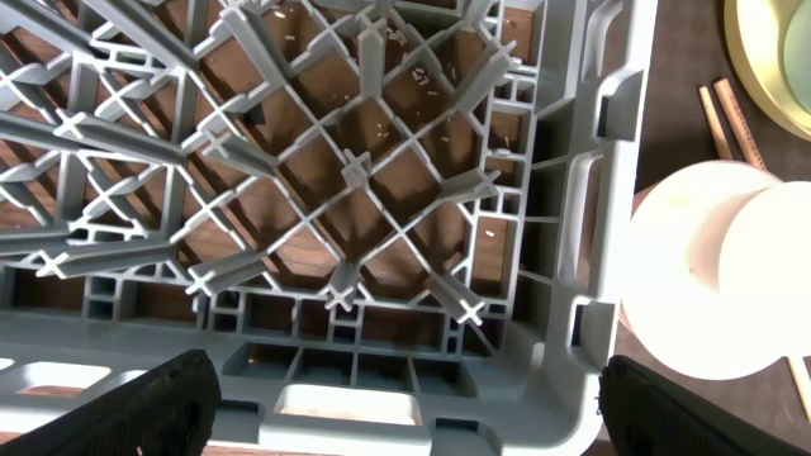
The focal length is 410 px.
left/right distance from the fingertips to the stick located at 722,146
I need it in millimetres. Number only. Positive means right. +204
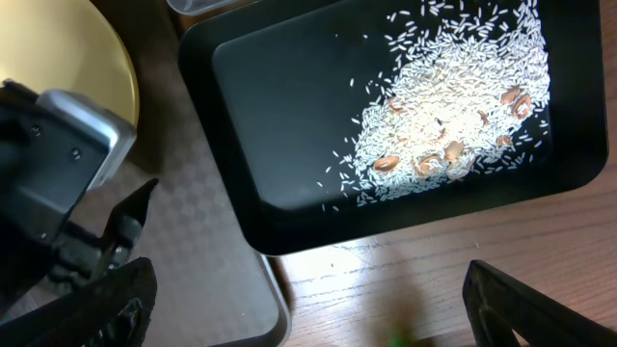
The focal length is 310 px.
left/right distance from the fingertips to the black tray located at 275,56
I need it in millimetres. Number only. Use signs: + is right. -26
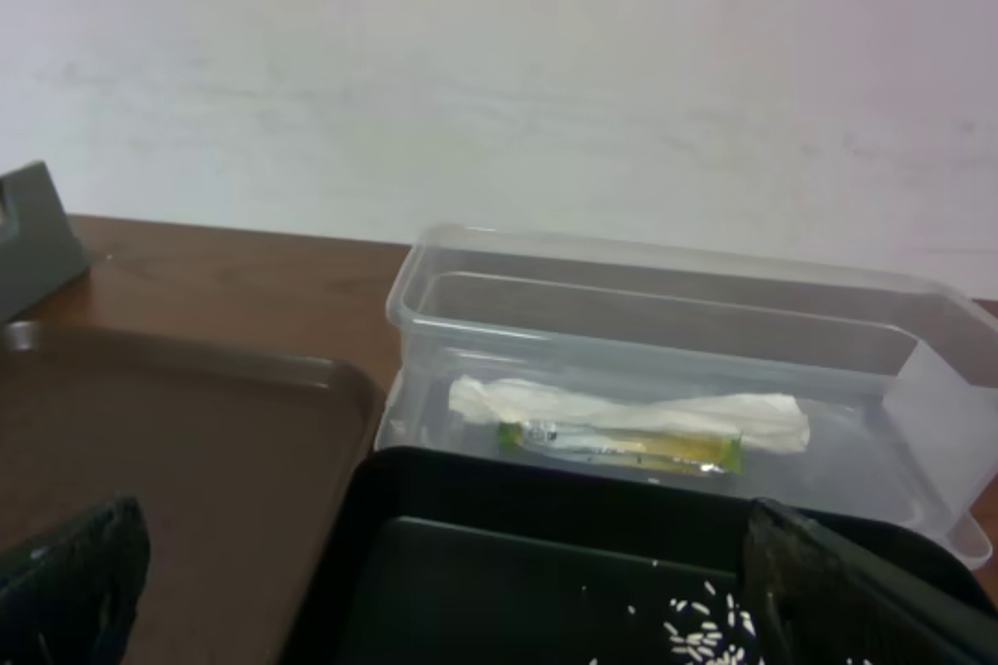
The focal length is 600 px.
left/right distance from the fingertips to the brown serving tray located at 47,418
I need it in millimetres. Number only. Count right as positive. -234
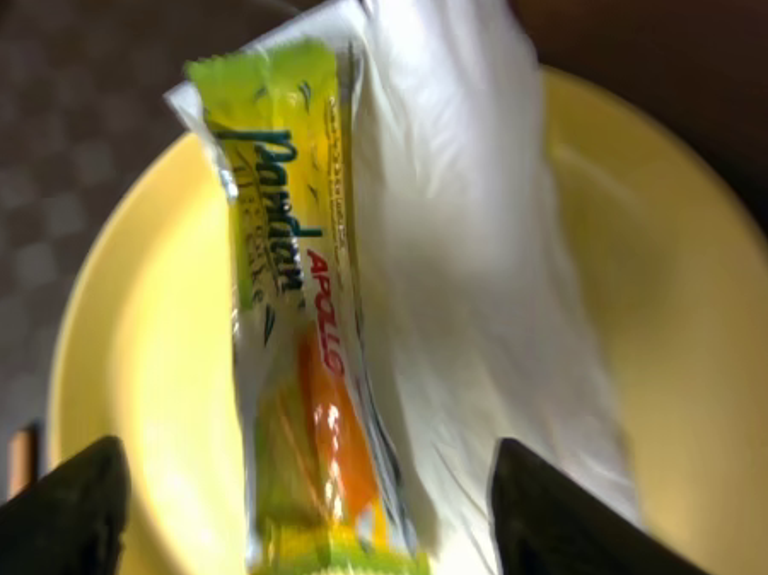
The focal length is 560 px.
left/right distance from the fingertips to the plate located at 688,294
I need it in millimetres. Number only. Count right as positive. +103
